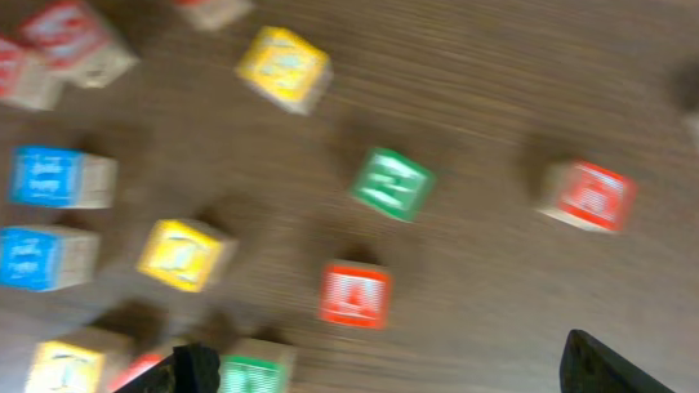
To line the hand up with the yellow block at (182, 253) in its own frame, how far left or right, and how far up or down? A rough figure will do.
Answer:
Left: 10 centimetres, then down: 4 centimetres
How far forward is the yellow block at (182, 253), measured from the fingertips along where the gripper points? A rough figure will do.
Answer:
Roughly 12 centimetres
